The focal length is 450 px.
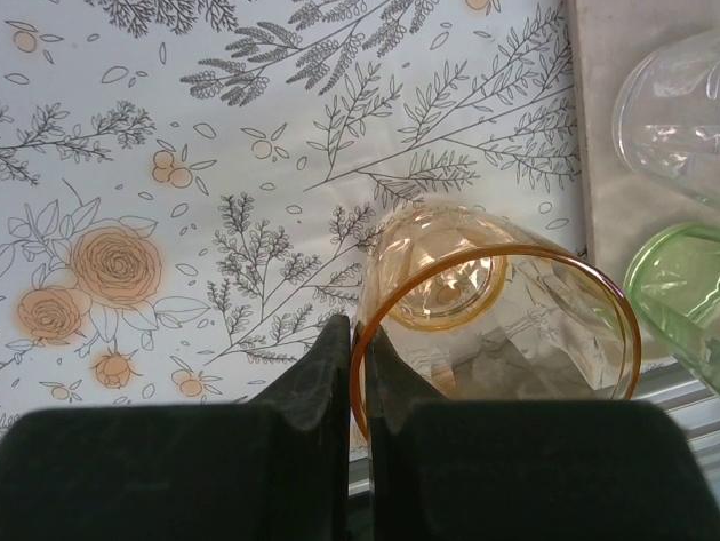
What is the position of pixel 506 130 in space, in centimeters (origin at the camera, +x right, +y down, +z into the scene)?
(6.5, -6.2, 19.9)

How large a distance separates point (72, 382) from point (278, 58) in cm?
18.4

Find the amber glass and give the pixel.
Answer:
(495, 323)

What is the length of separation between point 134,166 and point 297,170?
2.70 inches

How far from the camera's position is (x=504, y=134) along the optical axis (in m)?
0.200

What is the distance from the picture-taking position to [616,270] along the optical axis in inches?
8.97

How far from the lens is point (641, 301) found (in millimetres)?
221

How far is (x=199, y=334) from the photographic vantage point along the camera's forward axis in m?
0.218

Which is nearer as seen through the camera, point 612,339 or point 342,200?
point 612,339

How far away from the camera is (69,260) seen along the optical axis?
0.648ft

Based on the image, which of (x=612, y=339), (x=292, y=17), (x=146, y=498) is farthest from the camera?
(x=292, y=17)

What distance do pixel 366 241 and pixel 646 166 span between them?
0.440 ft

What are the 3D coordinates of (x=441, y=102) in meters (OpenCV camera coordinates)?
(0.035, -0.072, 0.192)

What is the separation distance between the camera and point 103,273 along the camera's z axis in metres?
0.201

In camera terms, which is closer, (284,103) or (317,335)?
(284,103)

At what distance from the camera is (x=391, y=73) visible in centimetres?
18.6

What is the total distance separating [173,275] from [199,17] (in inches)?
4.27

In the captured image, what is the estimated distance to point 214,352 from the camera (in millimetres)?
223
